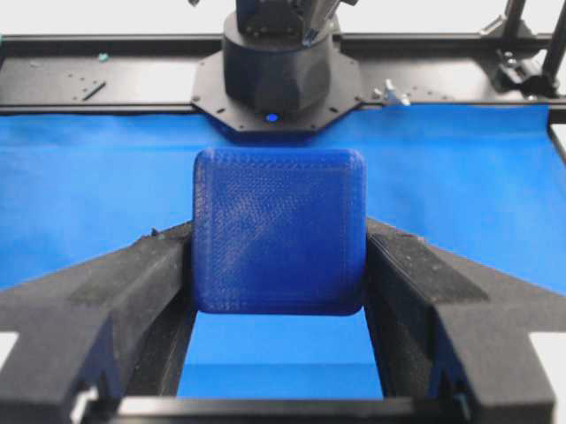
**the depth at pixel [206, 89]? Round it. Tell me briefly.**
In camera coordinates, pixel [206, 89] has a depth of 66 cm.

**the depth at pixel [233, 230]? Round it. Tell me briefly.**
In camera coordinates, pixel [233, 230] has a depth of 14 cm.

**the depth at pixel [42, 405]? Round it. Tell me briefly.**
In camera coordinates, pixel [42, 405] has a depth of 9 cm.

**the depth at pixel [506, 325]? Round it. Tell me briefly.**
In camera coordinates, pixel [506, 325] has a depth of 9 cm.

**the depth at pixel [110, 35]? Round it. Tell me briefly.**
In camera coordinates, pixel [110, 35] has a depth of 79 cm.

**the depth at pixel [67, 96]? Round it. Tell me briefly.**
In camera coordinates, pixel [67, 96] has a depth of 71 cm.

